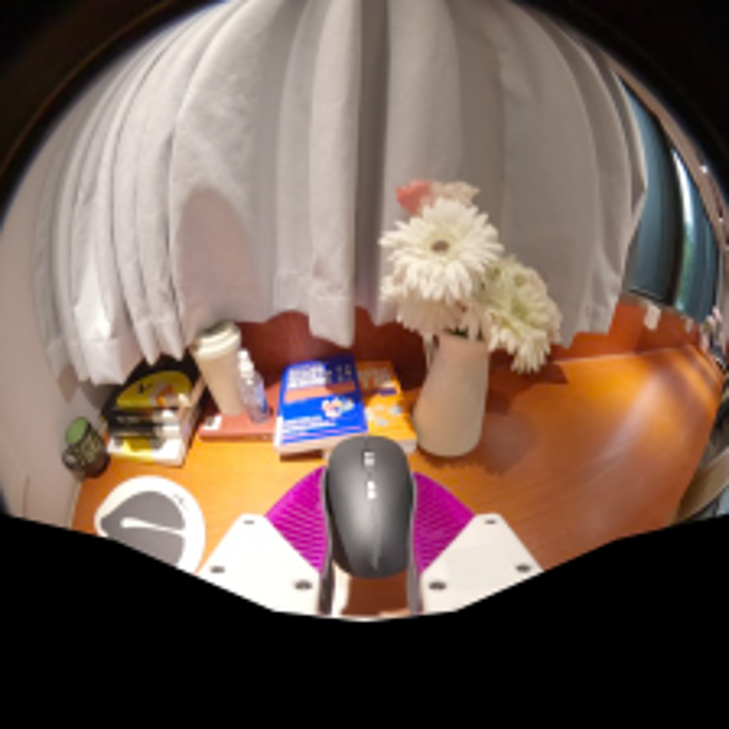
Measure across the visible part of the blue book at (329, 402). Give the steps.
Actual size ≈ 13.9 cm
Endpoints: (279, 411), (359, 397)
Size in pixels = √((359 − 279)² + (411 − 397)²) = 81 px
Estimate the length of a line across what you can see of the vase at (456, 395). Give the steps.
Actual size ≈ 9.6 cm
Endpoints: (420, 390), (482, 400)
Size in pixels = √((482 − 420)² + (400 − 390)²) = 63 px
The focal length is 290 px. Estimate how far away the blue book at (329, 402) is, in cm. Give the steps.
Depth = focal length × actual size / size in pixels = 290 × 13.9 / 81 = 49.8 cm
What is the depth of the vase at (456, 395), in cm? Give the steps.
Depth = focal length × actual size / size in pixels = 290 × 9.6 / 63 = 44.2 cm
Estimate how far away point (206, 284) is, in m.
0.35
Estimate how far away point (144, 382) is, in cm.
44.8
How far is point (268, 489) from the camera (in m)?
0.39
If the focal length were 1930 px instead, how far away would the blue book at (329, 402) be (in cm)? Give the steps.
Depth = focal length × actual size / size in pixels = 1930 × 13.9 / 81 = 331.2 cm
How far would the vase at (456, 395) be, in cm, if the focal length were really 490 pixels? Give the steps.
Depth = focal length × actual size / size in pixels = 490 × 9.6 / 63 = 74.7 cm
